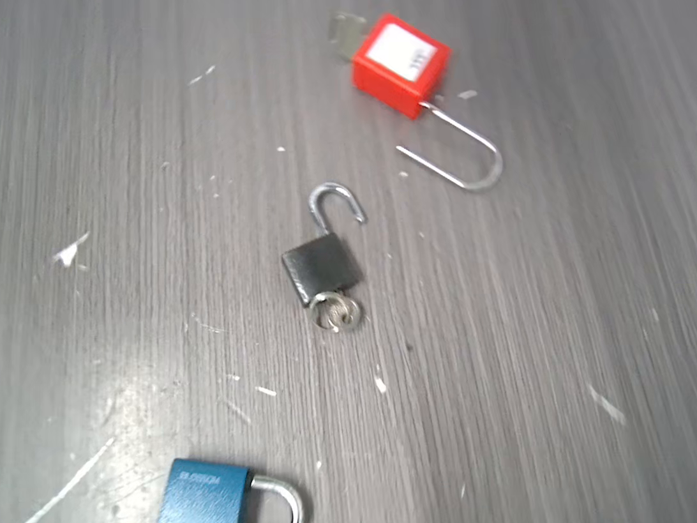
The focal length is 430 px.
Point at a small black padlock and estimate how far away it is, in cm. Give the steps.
Position in the image: (322, 269)
Edges: (319, 325), (326, 182)
Size in pixels = √((326 - 319)² + (325 - 182)²) = 143 px
Actual size ≈ 7.9 cm
Depth = focal length · actual size / size in pixels = 430 · 7.9 / 143 = 23.8 cm
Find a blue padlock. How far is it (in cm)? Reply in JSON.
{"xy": [207, 488], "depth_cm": 19.1}
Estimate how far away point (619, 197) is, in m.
0.253
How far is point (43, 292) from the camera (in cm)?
22.6
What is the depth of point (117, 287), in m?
0.228
